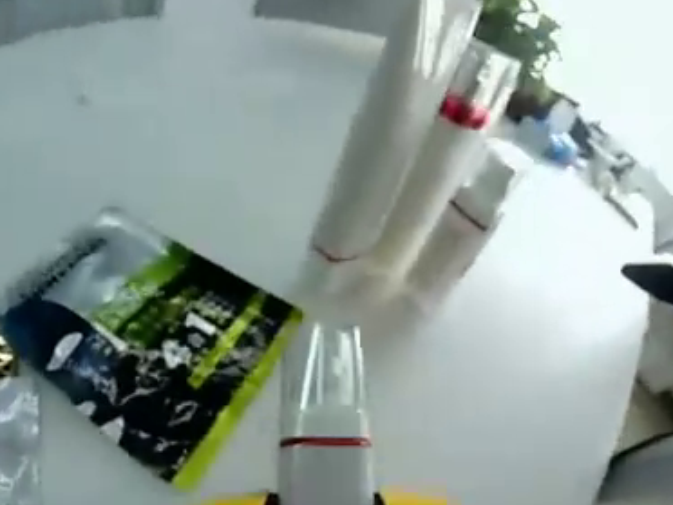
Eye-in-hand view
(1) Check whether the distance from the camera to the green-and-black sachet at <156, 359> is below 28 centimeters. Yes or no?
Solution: Yes
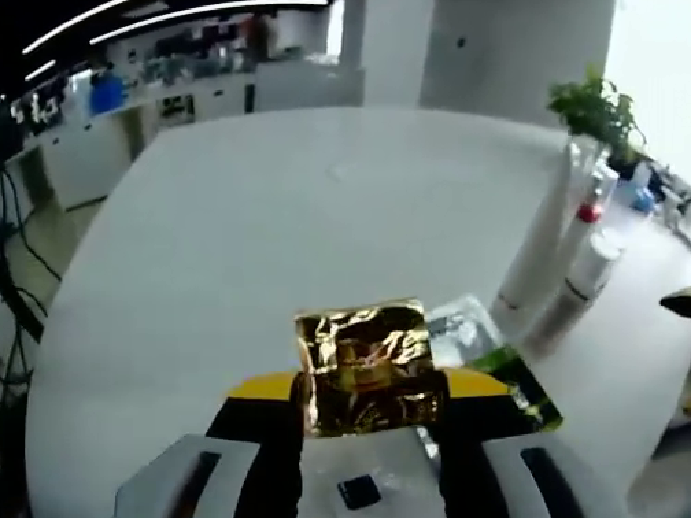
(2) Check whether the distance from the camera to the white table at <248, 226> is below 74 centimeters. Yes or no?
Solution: Yes
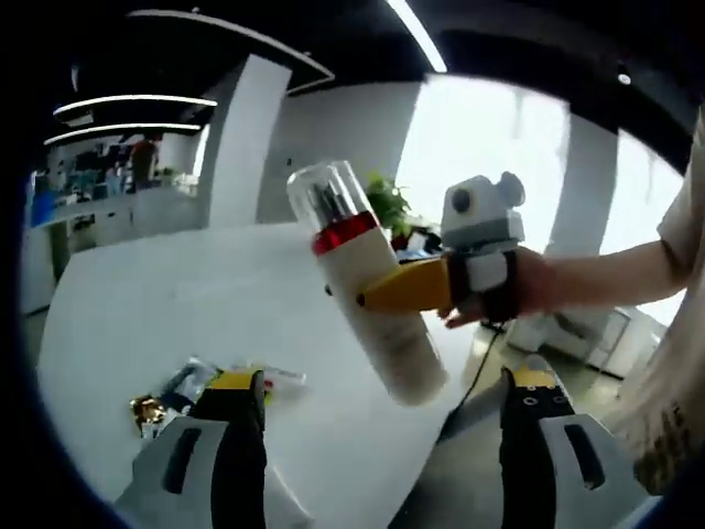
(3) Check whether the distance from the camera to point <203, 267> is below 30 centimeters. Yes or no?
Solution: No
